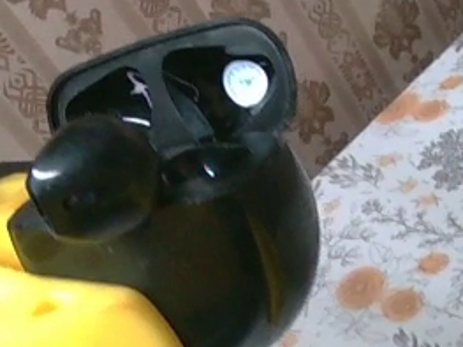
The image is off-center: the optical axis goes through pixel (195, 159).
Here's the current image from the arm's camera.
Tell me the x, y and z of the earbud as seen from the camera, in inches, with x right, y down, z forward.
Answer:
-0.5, 0.1, 3.2
